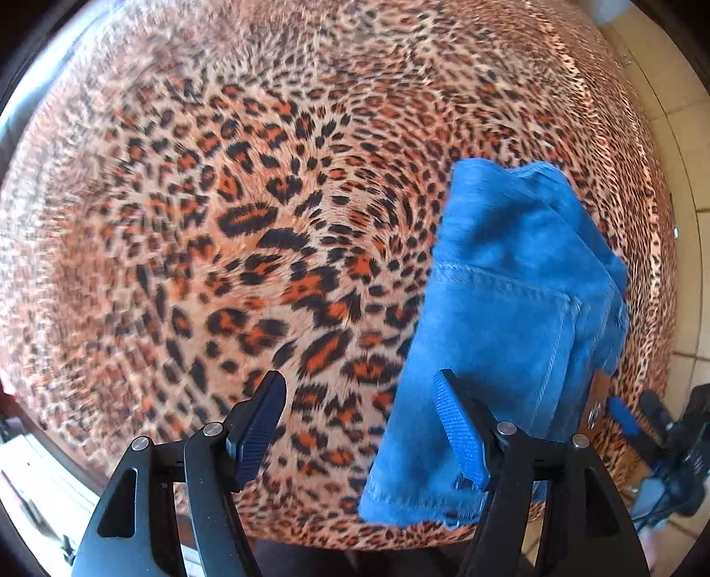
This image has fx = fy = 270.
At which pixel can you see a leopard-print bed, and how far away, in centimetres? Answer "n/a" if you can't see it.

(244, 231), 14.7 centimeters

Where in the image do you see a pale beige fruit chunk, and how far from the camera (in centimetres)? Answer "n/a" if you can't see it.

n/a

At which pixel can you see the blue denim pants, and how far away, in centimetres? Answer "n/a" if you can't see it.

(502, 337), 13.0 centimeters

